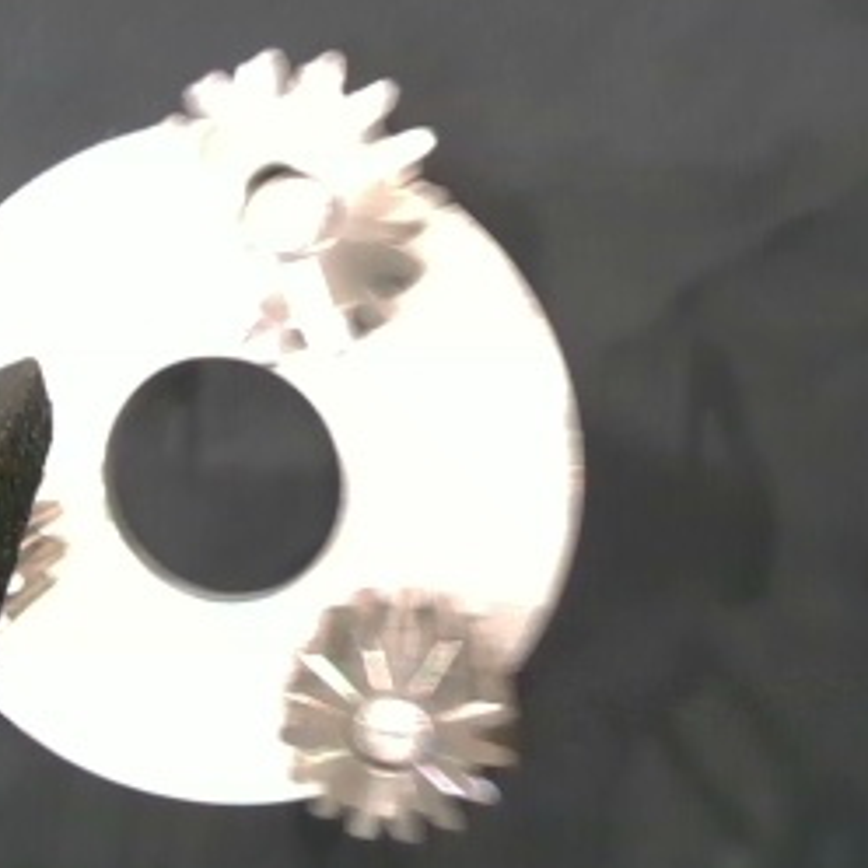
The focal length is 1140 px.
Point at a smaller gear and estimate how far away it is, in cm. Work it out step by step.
Position in the image: (404, 708)
Edges: (288, 717), (512, 717)
Size in pixels = 512 - 288 = 224 px
Actual size: about 4.4 cm
Distance from the camera = focal length * actual size / size in pixels = 1140 * 4.4 / 224 = 22.4 cm
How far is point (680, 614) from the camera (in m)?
0.237
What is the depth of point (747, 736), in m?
0.241
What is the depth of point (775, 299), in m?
0.226
